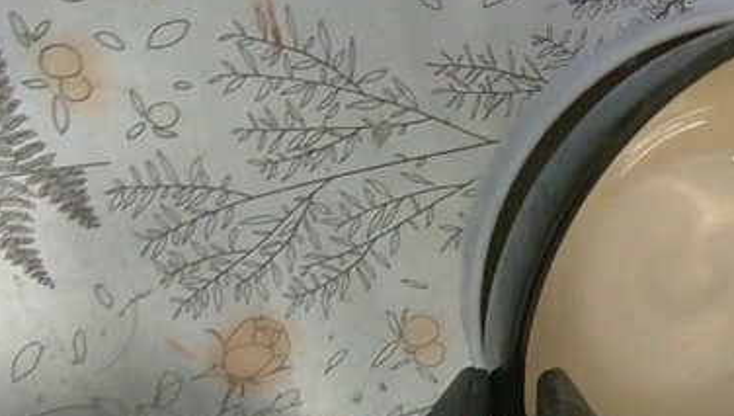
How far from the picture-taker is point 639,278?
19.3 cm

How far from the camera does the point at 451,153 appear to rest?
0.729ft

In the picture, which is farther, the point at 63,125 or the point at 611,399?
the point at 63,125

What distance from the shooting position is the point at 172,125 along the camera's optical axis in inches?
8.51

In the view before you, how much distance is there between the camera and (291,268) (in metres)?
0.227

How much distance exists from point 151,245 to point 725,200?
0.463 feet

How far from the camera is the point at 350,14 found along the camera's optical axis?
0.695ft

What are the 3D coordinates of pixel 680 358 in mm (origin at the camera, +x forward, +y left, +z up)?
(195, -76, -36)

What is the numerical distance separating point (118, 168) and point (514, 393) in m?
0.122

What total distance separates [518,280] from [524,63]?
0.311 ft

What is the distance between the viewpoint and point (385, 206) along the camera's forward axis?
225 mm

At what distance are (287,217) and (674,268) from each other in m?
0.098

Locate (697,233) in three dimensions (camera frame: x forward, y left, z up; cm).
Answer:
(19.1, -7.8, -0.6)

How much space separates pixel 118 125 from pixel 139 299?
4.4cm

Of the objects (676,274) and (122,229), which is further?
(122,229)

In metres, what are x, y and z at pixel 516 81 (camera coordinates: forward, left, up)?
(0.218, -0.039, 0.033)

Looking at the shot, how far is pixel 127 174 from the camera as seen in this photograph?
8.60 inches

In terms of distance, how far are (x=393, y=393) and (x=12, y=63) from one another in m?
0.124

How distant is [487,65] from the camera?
0.217 m

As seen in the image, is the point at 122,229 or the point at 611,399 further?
the point at 122,229

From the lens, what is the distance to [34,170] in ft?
0.712
